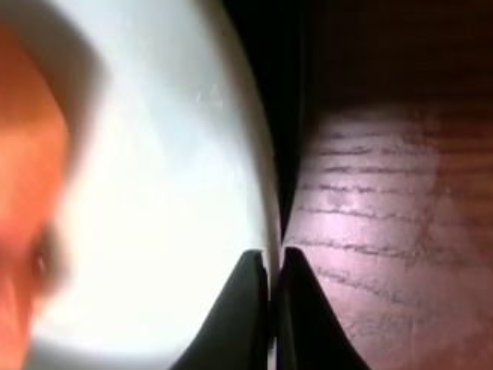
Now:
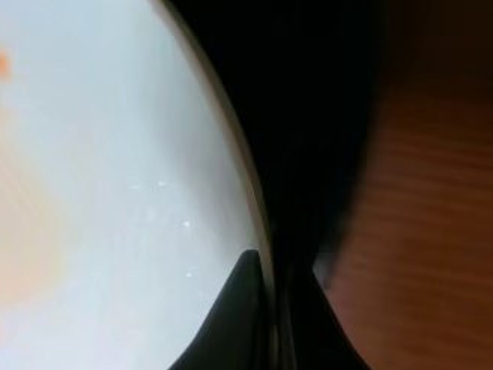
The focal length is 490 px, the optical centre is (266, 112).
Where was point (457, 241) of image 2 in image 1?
[459, 26]
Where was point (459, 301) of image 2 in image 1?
[484, 110]
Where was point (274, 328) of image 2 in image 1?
on the gripper
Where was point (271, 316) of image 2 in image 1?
on the gripper
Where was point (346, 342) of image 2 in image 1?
on the gripper
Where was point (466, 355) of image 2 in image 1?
out of view
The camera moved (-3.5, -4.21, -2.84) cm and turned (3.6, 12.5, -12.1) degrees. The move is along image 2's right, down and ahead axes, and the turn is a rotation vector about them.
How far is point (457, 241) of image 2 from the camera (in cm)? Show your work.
Match in image 1: (459, 26)
Lens distortion: small
Corrected for the turn = (459, 26) rotated by (-3.6, -12.5, 12.1) degrees = (353, 90)
Parallax in y = 90 - 241 = -151 px
Pixels from centre = 90 - 112 = -22 px
Depth = (focal length * move down - pixels from centre * move ahead) / parallax = (490 * (-4.21) - (-22) * (-2.84)) / (-151) = (-2062.9 - 62.48) / (-151) = -2125.38 / (-151) = 14.1 cm
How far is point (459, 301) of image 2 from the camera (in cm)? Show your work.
Match in image 1: (484, 110)
Lens distortion: small
Corrected for the turn = (484, 110) rotated by (-3.6, -12.5, 12.1) degrees = (360, 172)
Parallax in y = 172 - 301 = -129 px
Pixels from centre = 172 - 112 = 60 px
Depth = (focal length * move down - pixels from centre * move ahead) / parallax = (490 * (-4.21) - 60 * (-2.84)) / (-129) = (-2062.9 - (-170.4)) / (-129) = -1892.5 / (-129) = 14.7 cm
